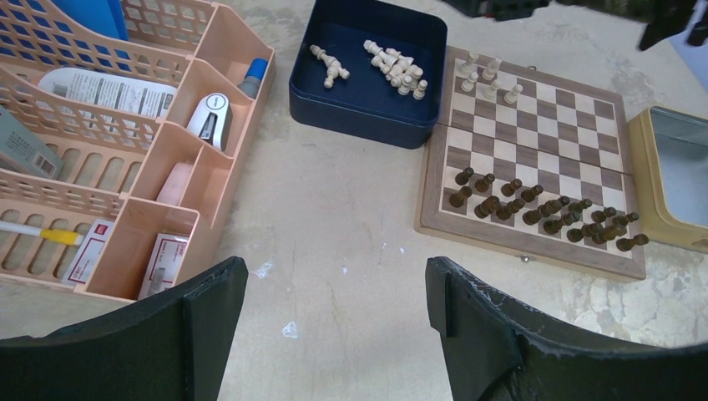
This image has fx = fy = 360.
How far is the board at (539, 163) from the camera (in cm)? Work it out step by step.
Real size ≈ 28.4 cm
Endpoints: (431, 138), (633, 186)
Size in pixels = √((633 − 431)² + (186 − 138)²) = 208 px
Depth = focal length × real size ÷ size in pixels = 360 × 28.4 ÷ 208 = 49.2 cm
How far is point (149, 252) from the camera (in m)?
0.357
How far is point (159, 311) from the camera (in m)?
0.085
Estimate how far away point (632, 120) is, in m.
0.520
